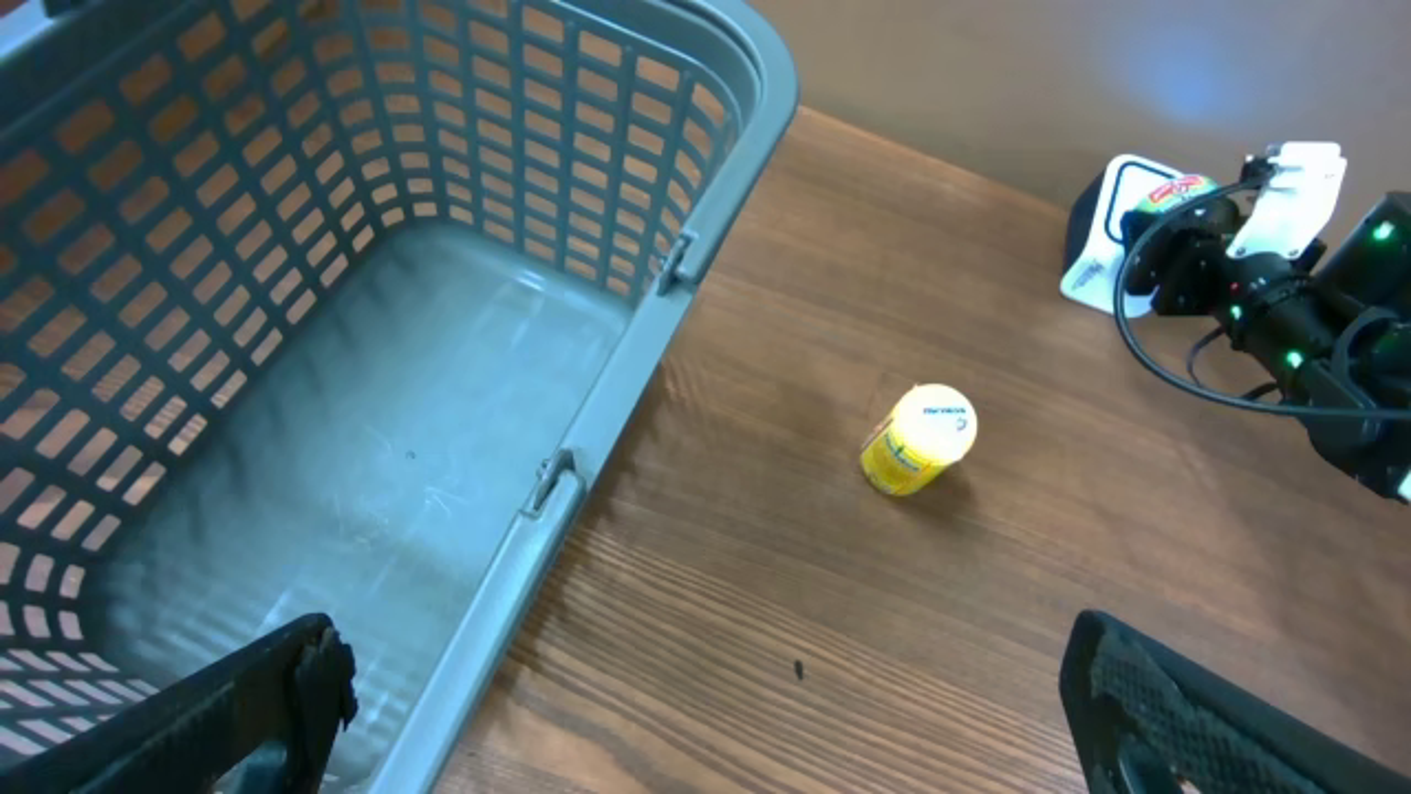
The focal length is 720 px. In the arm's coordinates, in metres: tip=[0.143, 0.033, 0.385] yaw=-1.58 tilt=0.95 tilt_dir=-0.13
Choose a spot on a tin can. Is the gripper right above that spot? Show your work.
Tin can: pixel (922, 437)
Where the gripper would land: (598, 747)
Gap right in the picture ≈ 0.201 m
Gap up in the picture ≈ 0.190 m
Picture right, in the arm's axes = (cos(yaw), sin(yaw)) = (cos(-1.58), sin(-1.58)) = (-0.009, -1.000)
Picture up, in the arm's axes = (-sin(yaw), cos(yaw)) = (1.000, -0.009)
Move = gap right · picture right + gap up · picture up = 0.201 · (-0.009, -1.000) + 0.190 · (1.000, -0.009) = (0.188, -0.203) m
Goal = tip + move = (0.143, 0.033) + (0.188, -0.203) = (0.331, -0.170) m
Length of the move = √(0.188² + (-0.203)²) = 0.277 m
Lined up (within 0.02 m)? 0.277 ≥ 0.02, so no
